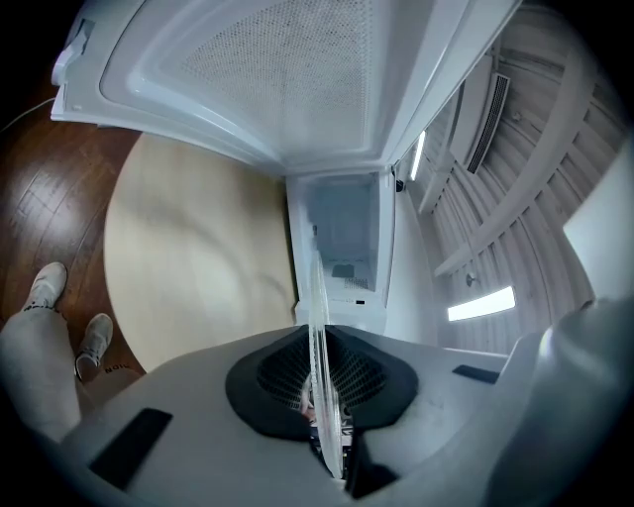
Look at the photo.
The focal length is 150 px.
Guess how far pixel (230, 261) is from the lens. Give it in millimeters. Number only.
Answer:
198
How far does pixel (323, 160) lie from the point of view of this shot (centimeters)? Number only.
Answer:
24.3
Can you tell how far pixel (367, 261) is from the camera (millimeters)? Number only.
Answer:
547
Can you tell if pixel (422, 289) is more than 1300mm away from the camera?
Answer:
Yes
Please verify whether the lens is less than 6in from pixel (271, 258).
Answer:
No
